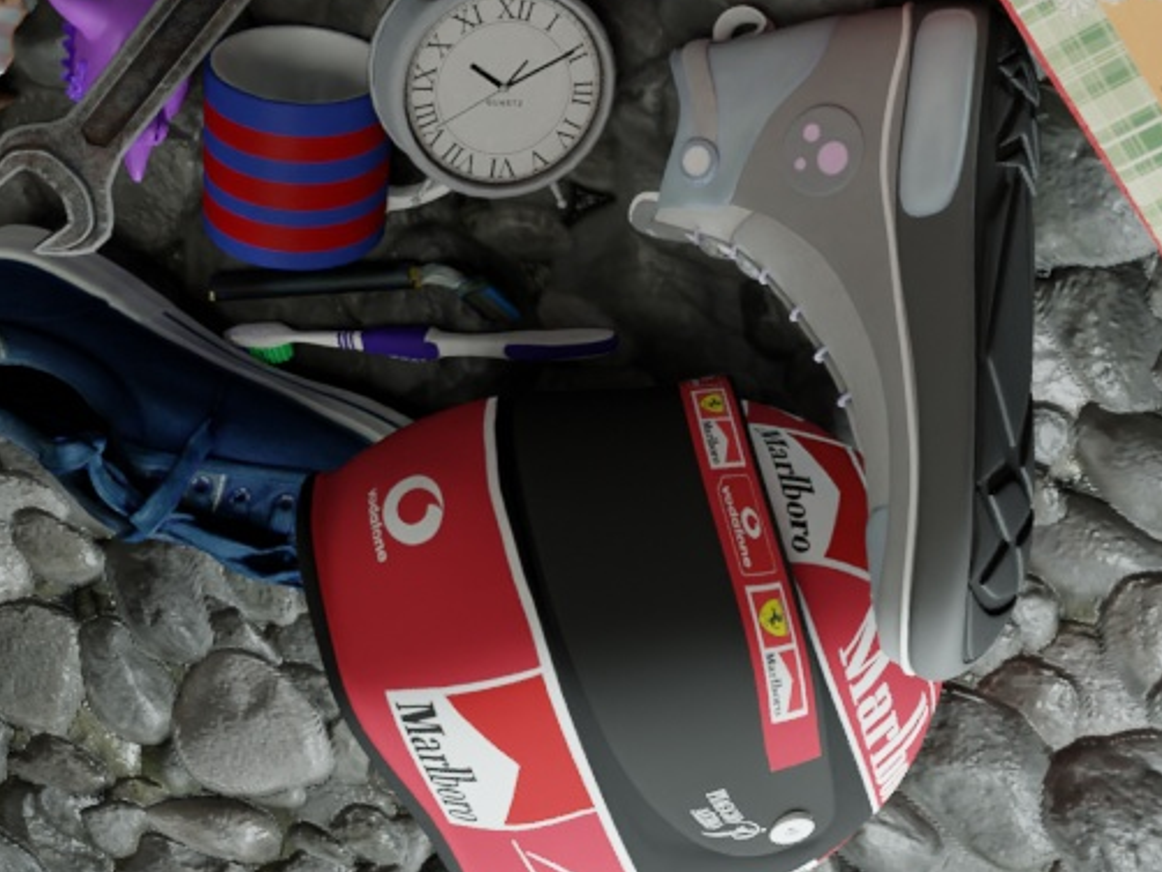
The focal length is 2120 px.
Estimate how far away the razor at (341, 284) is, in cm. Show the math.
Edges: (209, 281), (510, 300)
Real size parallel to the image plane ≈ 13.3 cm
Apparent size = √((510 − 209)² + (300 − 281)²) = 302 px
Distance from the camera = focal length × real size / apparent size = 2120 × 13.3 / 302 = 93.4 cm
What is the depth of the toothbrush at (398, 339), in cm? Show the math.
Edges: (231, 342), (617, 342)
Real size parallel to the image plane ≈ 17.3 cm
Apparent size = 617 − 231 = 386 px
Distance from the camera = focal length × real size / apparent size = 2120 × 17.3 / 386 = 95.0 cm
